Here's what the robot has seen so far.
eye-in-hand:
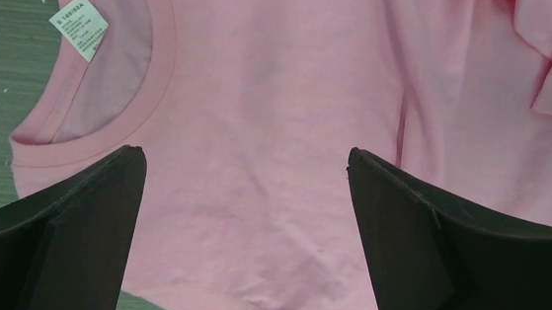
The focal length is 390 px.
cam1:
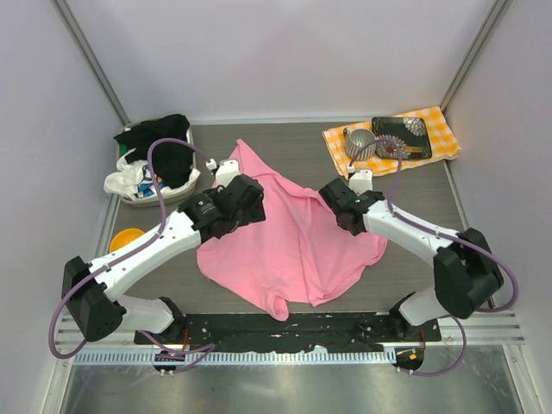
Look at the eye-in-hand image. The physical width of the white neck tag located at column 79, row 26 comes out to 3.6 cm.
